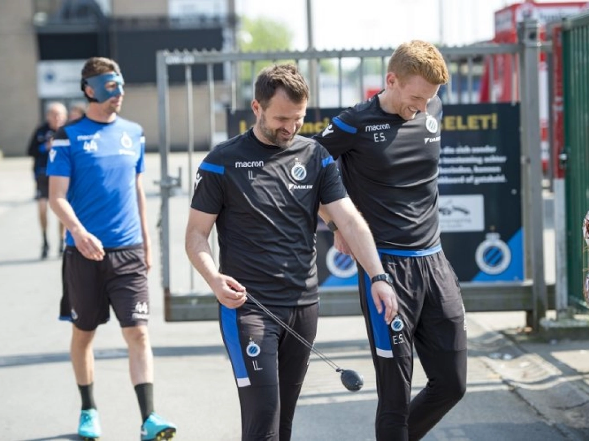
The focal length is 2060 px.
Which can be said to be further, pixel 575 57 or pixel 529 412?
pixel 575 57

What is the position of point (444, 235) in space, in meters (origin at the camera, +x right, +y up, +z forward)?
(1.15, -0.12, 15.94)

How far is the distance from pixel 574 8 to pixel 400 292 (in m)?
30.6

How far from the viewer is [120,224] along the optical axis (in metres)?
11.7

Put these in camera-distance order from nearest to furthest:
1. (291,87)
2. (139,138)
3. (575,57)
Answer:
(291,87) < (139,138) < (575,57)

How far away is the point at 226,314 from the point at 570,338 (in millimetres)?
7632

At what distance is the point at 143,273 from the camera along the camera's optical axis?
1181cm

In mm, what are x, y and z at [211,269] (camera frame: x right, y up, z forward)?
(-337, -198, 8344)

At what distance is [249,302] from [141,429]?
3515 millimetres

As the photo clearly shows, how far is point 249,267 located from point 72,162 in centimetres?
319

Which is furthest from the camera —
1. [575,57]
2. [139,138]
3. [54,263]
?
[54,263]

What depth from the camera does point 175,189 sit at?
15688 millimetres

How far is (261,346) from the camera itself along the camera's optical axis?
836 centimetres

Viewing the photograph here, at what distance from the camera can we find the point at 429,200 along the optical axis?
958 cm

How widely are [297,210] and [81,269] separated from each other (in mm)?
3197

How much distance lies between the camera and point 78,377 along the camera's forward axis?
12035 mm

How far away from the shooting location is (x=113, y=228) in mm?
11626

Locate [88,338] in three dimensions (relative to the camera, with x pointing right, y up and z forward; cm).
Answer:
(-119, -68, 1187)

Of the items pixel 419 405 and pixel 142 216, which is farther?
pixel 142 216

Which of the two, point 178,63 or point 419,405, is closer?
point 419,405

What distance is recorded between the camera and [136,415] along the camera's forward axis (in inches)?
510

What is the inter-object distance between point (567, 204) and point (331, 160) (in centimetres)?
703

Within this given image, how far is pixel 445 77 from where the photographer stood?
9002mm
